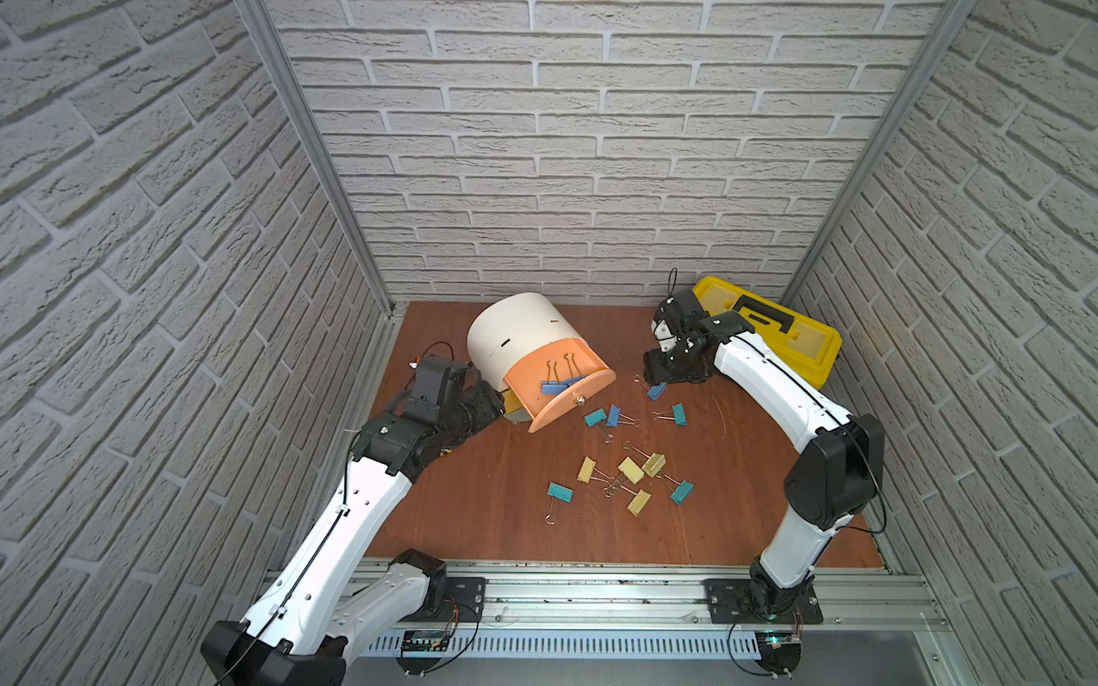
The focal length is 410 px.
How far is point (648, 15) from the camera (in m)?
0.722
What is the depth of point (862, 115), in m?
0.852
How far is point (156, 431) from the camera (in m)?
0.556
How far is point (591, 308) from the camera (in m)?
1.244
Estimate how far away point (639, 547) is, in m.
0.821
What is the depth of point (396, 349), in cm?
113.5
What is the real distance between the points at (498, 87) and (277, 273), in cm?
55.8
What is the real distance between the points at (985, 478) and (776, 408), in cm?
43.9
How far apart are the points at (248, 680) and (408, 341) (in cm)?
86.5
